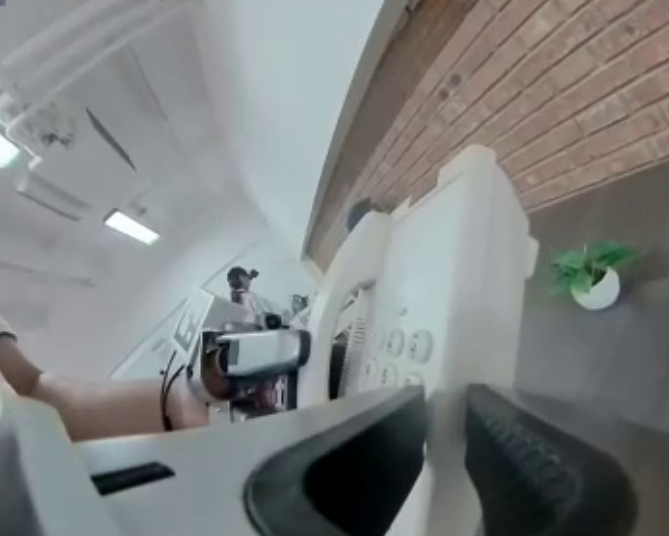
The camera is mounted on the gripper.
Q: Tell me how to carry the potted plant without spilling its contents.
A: Hold the pot and keep it upright.
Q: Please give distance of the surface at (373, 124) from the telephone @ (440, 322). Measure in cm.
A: 117
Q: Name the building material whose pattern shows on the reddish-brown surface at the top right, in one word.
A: Brick
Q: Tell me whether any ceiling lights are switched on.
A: Yes, there are lit lights on the ceiling.
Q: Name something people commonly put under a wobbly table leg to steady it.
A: A folded piece of paper
